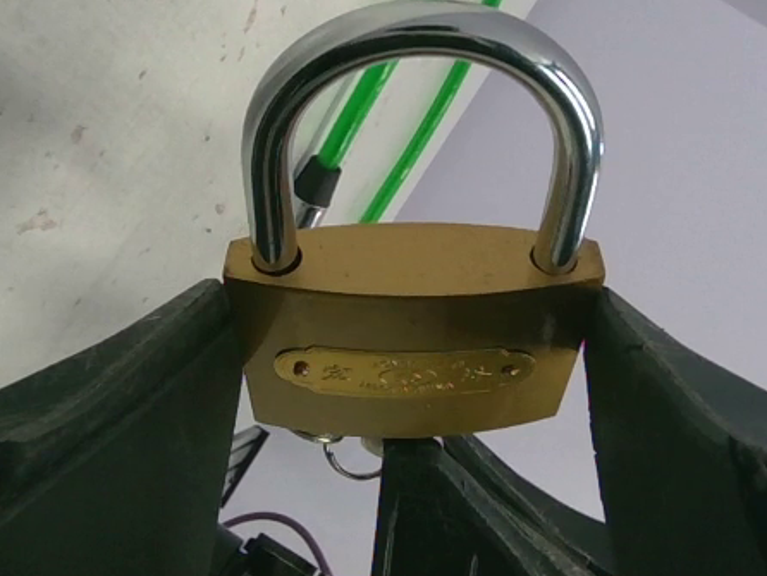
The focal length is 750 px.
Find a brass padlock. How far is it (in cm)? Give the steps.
Pixel: (406, 322)
Endpoints: (249, 221), (586, 217)
Apparent span = √((586 − 249)² + (221 − 217)²) = 337 px
Actual span ≈ 5.7 cm
Depth = focal length × actual span / apparent span = 750 × 5.7 / 337 = 12.7 cm
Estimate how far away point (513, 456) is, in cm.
82.9
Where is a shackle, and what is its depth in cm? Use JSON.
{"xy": [382, 31], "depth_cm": 10.5}
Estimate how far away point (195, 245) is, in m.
0.300
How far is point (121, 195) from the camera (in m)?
0.220
